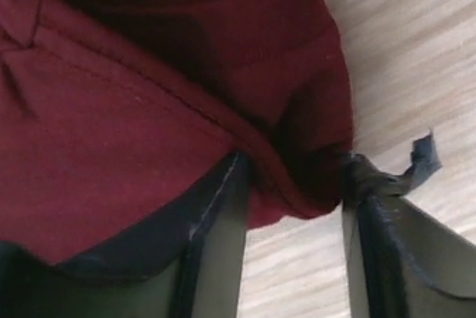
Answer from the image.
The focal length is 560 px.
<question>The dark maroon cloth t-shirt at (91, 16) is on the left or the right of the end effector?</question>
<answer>Left.</answer>
